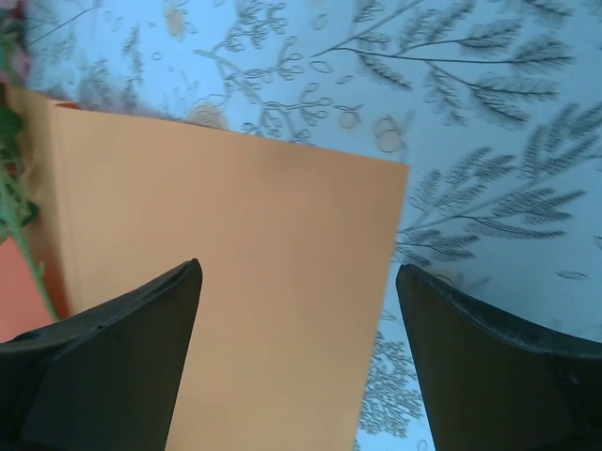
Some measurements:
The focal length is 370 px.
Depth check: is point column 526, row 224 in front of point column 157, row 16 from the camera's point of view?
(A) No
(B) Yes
B
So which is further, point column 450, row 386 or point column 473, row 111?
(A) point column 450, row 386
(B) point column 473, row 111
B
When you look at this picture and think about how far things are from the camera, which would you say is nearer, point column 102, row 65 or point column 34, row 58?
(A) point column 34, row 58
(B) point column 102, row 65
B
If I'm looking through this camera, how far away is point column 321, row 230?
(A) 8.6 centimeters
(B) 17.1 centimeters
B
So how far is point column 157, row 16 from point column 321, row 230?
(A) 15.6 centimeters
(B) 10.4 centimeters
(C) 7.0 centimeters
A
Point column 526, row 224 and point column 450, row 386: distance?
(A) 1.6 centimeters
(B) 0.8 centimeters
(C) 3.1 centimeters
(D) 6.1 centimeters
D
